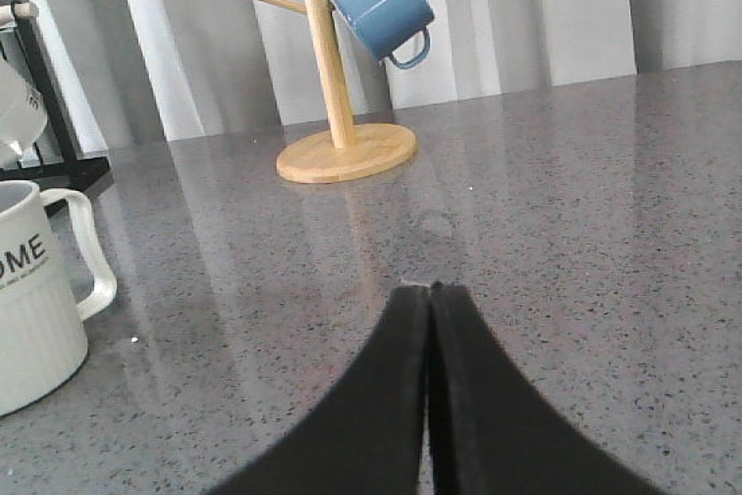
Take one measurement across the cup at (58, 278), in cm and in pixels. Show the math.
Actual span ≈ 10.3 cm
Endpoints: (58, 188), (58, 385)
Span in pixels = 385 - 188 = 197 px
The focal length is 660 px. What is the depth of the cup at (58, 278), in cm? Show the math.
Depth = focal length × actual span / span in pixels = 660 × 10.3 / 197 = 34.5 cm
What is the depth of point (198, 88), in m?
0.768
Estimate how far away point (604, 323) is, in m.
0.324
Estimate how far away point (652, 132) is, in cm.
56.2
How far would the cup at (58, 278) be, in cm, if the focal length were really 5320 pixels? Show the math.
Depth = focal length × actual span / span in pixels = 5320 × 10.3 / 197 = 278.2 cm
